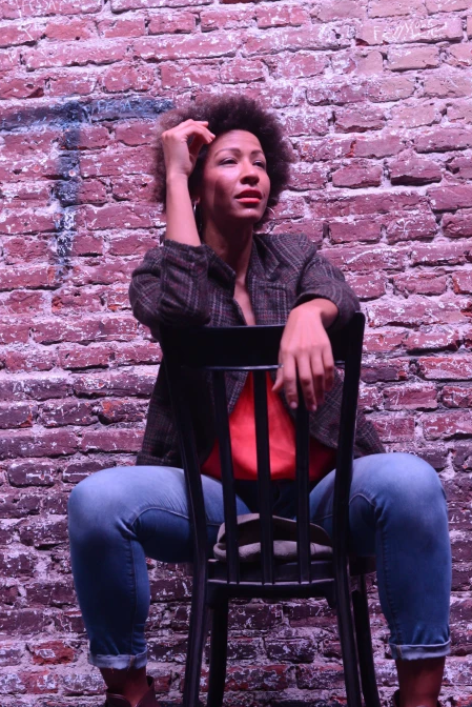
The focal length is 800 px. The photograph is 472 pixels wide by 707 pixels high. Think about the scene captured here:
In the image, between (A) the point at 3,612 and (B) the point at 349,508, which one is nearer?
(B) the point at 349,508

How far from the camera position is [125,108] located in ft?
7.93

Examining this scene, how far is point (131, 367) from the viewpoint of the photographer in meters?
2.31

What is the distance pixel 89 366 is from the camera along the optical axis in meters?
2.32

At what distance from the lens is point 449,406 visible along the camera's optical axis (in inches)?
88.7

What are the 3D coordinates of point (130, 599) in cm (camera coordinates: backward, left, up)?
(-140, 18, -43)

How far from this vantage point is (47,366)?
233cm

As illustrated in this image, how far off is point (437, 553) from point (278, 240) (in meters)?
0.87

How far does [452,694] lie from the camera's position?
2.13 metres

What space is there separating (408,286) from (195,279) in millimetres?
942

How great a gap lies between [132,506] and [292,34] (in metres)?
1.60

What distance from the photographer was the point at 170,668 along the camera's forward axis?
219 cm

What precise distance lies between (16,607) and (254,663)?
0.69 meters

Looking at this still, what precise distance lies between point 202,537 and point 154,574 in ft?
2.79

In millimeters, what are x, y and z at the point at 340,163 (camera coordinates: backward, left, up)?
(-2351, -302, 551)

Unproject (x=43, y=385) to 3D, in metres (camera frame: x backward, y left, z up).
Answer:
(-2.33, 0.56, -0.09)

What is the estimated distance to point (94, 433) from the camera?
2.30m

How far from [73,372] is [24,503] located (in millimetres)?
399

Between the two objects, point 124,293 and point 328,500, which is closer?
point 328,500

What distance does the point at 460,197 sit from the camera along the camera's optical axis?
2317 millimetres

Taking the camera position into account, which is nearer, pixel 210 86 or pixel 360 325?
pixel 360 325
